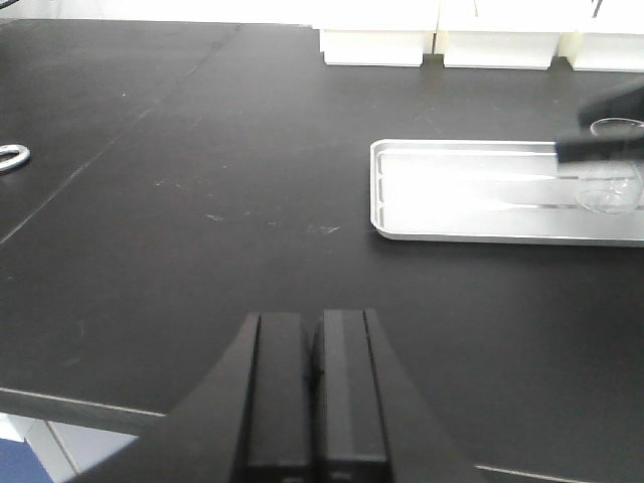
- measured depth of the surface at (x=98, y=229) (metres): 0.415
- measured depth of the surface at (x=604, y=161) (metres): 0.338
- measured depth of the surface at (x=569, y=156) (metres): 0.344
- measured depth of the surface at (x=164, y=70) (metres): 0.748
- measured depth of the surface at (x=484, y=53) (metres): 0.686
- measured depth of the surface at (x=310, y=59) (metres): 0.760
